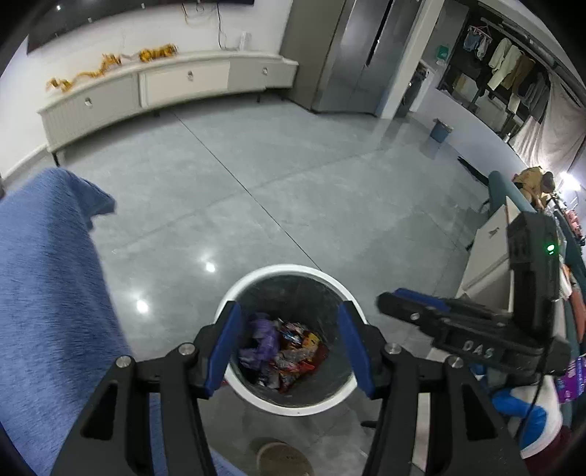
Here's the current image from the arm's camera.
<question>Estimate the camera's range to point (259, 281). Give it in cm.</question>
<answer>Looks like 36.9 cm.</answer>
<question>Judge whether point (275, 284) lies more than 20 cm away from the camera. (Y/N)</question>
<answer>Y.</answer>
<question>Now find how far point (146, 240) is from point (464, 133). Give it in cm.</question>
<answer>They're about 373.1 cm apart.</answer>
